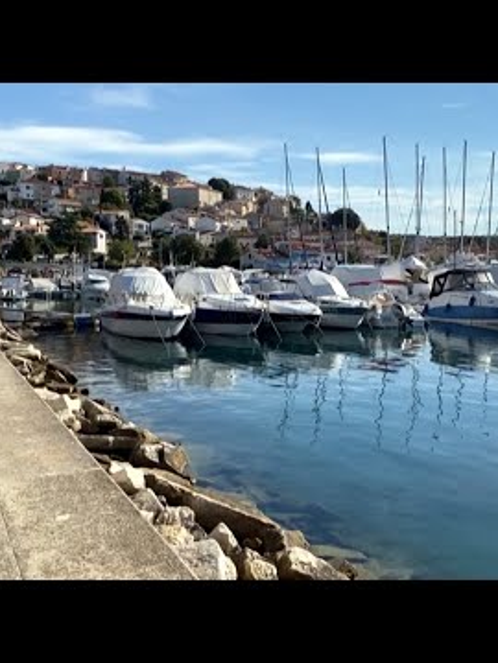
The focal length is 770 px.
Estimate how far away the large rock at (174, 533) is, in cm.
659.8
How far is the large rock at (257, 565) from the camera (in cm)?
653.9
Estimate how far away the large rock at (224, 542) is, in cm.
711.7
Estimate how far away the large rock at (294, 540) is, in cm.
854.7
